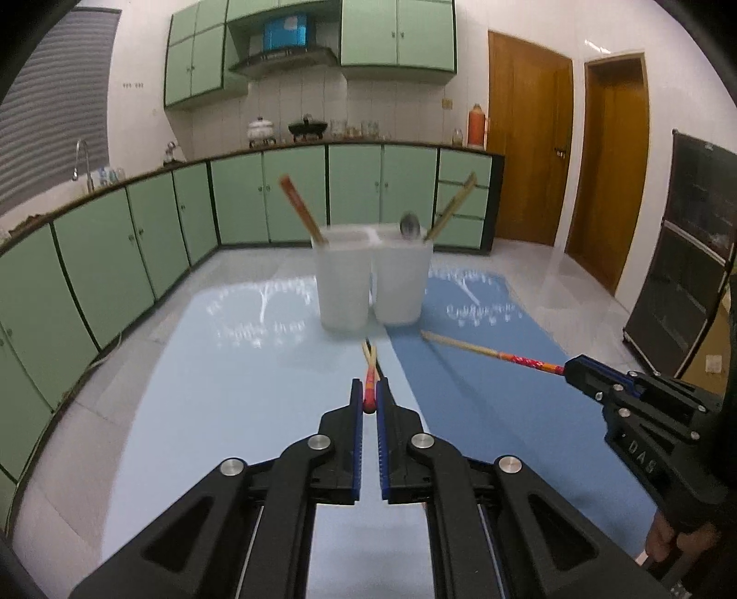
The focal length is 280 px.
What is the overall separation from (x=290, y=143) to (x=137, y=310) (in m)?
1.427

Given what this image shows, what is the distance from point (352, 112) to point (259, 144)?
0.796 m

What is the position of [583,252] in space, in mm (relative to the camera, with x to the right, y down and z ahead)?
(2107, -600, 2136)

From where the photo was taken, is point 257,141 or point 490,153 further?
point 257,141

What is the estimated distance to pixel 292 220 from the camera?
1935 millimetres

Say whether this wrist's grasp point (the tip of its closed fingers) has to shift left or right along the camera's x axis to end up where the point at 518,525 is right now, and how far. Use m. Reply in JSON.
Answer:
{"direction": "right", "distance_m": 0.032}

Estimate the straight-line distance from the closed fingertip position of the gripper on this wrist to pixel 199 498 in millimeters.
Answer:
93

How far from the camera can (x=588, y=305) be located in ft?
4.766

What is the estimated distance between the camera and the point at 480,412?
0.269 meters

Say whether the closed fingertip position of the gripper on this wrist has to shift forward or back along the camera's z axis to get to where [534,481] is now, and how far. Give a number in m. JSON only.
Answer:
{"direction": "back", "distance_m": 0.078}

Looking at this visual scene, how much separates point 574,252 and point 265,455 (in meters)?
3.034

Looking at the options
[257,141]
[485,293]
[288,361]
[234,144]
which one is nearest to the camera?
[288,361]

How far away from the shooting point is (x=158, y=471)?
0.608 ft

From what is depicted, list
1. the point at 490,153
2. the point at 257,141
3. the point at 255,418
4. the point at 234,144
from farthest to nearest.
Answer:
the point at 234,144
the point at 257,141
the point at 490,153
the point at 255,418

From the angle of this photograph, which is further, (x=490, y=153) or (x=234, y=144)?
(x=234, y=144)

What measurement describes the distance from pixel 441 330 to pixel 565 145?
2.730 m

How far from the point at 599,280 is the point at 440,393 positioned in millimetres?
2391

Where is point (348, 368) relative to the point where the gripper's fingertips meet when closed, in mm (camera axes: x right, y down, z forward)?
(-23, 30, 193)

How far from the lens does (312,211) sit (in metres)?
1.882

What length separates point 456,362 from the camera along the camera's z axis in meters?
0.334

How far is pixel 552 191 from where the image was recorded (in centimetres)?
208.1

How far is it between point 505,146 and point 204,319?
2560mm

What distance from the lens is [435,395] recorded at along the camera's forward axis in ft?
0.956

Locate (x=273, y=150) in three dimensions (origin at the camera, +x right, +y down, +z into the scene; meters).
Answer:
(-0.657, -1.121, 1.637)

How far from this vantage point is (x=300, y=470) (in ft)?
0.205

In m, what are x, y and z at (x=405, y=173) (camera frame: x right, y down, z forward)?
(0.243, -0.918, 1.691)

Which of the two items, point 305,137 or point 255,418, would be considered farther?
point 305,137
